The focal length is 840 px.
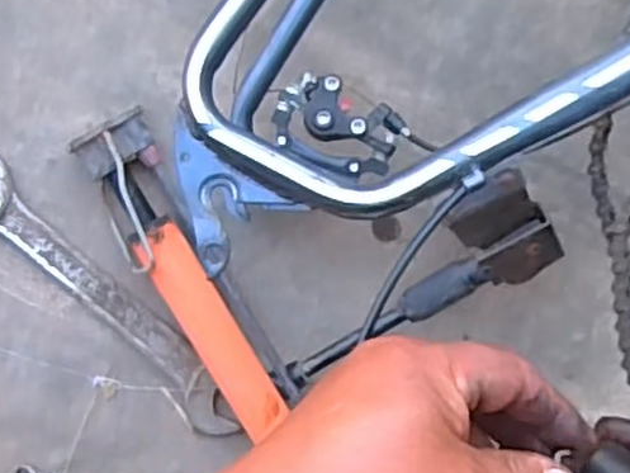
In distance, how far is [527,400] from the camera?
0.313 meters

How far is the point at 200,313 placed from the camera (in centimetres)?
58.2

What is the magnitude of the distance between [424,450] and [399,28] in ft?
1.361

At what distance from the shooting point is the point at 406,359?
28.9 centimetres

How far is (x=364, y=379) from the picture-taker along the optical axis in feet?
0.926

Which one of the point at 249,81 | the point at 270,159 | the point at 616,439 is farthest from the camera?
the point at 249,81

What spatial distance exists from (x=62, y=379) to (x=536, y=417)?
0.390 m

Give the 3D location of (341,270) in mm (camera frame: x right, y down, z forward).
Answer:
(20, 26, 632)

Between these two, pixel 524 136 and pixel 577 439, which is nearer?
pixel 577 439

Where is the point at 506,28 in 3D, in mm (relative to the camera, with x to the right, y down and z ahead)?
(140, -153, 633)

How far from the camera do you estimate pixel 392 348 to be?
11.51 inches

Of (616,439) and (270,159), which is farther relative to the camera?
(270,159)

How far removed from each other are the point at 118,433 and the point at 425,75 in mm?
348

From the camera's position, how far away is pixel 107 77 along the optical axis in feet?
1.941

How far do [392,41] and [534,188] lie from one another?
154mm

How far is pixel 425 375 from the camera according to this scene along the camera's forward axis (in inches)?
11.32

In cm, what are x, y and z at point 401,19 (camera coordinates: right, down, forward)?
(6.2, -15.8, 62.0)

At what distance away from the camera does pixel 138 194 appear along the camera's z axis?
0.573 metres

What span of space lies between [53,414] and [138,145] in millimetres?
207

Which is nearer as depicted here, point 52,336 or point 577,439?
point 577,439

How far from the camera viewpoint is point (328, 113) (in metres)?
0.534

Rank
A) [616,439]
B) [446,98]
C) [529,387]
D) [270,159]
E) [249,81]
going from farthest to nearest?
1. [446,98]
2. [249,81]
3. [270,159]
4. [616,439]
5. [529,387]

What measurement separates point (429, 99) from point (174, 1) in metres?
0.199
